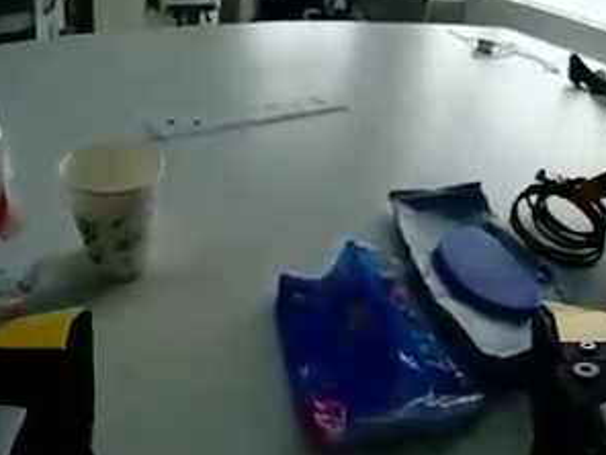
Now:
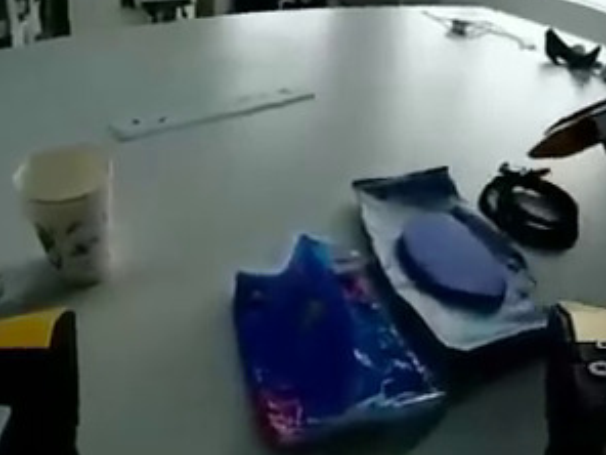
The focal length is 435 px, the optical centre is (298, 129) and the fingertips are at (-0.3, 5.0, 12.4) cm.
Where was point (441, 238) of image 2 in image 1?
[475, 251]
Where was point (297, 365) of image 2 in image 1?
[343, 366]
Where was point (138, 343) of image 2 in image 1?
[180, 340]
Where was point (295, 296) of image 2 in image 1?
[339, 299]
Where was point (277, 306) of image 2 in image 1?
[320, 309]
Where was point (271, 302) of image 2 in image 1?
[313, 304]
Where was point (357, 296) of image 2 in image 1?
[397, 302]
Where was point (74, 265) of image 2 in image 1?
[115, 260]
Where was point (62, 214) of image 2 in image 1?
[111, 206]
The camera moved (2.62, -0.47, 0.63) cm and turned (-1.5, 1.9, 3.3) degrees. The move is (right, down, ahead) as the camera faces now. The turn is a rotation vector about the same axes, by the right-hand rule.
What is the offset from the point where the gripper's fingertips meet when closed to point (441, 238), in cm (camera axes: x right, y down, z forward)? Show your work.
Match in image 1: (475, 251)
Lens distortion: too large to triangulate
Depth by eye ≈ 32.9 cm
Right of the camera ≈ 11.5 cm
Down from the camera ≈ 8.8 cm
Offset = (right, down, depth) − fingertips = (11.5, 8.8, 32.9) − (-0.3, 5.0, 12.4) = (11.8, 3.8, 20.5) cm
Between the fingers? no
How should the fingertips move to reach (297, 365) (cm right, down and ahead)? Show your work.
Match in image 1: (343, 366)
Lens distortion: too large to triangulate
Depth by eye ≈ 22.2 cm
Right of the camera ≈ -0.1 cm
Down from the camera ≈ 13.5 cm
Offset = (right, down, depth) − fingertips = (-0.1, 13.5, 22.2) − (-0.3, 5.0, 12.4) = (0.2, 8.5, 9.8) cm
Between the fingers? no
